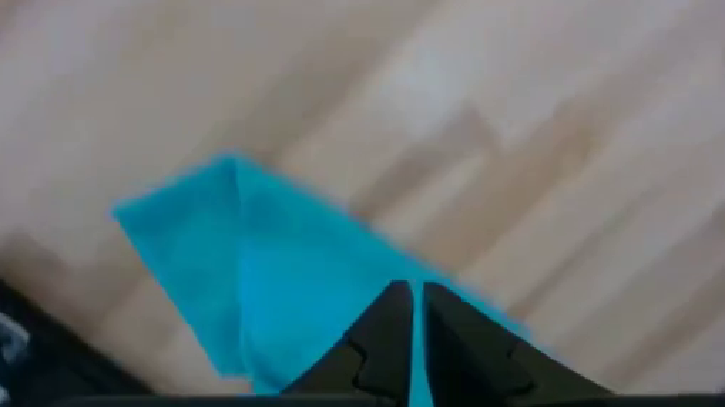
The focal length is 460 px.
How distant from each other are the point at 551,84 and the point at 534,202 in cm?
7.4

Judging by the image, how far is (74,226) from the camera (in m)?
0.28

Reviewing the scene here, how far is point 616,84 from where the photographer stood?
28.2 cm

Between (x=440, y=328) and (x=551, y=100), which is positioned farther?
(x=551, y=100)

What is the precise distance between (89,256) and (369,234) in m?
0.17

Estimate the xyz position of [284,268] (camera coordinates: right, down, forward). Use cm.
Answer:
(-4.9, 4.1, 28.7)

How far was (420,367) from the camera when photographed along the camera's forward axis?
95mm

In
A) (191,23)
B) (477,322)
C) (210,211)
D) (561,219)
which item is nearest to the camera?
(477,322)

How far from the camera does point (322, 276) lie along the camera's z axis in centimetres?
29.1

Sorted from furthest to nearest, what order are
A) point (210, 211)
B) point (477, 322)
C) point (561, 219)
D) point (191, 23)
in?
point (561, 219), point (210, 211), point (191, 23), point (477, 322)

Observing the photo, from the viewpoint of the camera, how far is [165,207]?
0.903ft

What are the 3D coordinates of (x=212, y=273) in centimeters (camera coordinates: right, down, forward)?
(-9.2, 4.4, 28.6)

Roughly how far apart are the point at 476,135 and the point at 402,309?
0.704 ft

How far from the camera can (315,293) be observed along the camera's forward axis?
292 millimetres

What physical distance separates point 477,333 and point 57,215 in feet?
0.92

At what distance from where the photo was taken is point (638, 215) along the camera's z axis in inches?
12.03

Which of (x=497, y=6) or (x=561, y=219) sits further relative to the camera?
(x=561, y=219)

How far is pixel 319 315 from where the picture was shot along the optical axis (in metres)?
0.29

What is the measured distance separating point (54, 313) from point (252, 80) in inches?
7.55

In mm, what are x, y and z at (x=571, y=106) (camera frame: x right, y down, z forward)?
(130, -60, 283)

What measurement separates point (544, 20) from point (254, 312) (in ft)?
0.82

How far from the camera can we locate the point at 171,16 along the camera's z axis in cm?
25.3

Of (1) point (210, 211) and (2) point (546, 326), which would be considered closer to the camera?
(1) point (210, 211)
